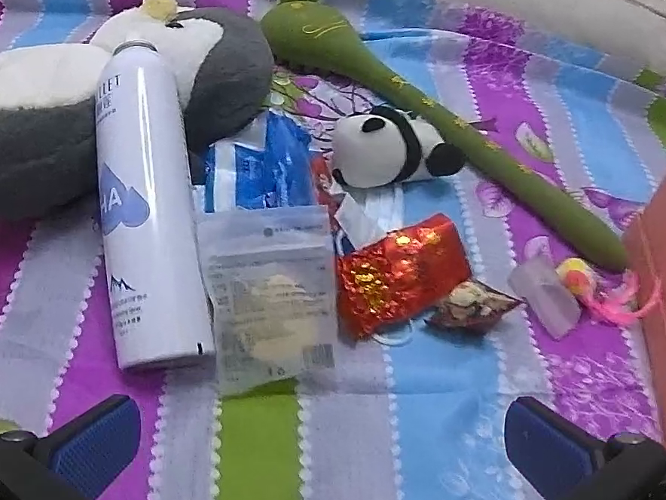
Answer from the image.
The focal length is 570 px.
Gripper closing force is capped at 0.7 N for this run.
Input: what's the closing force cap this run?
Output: 0.7 N
Input: Does the white spray can at (148, 213) or the small panda plush at (392, 147) sit farther from the camera?
Output: the small panda plush
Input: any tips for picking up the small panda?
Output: Grip it gently around the body, since it looks soft and will squash.
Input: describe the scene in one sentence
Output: A gripper is over a colorful striped cloth holding plush toys, a tall white can, several small packets and a long green stuffed item.
Input: Tell me the width of the small panda plush at (392, 147) in the real world.
Output: 6.3 cm
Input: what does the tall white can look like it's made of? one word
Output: Metal
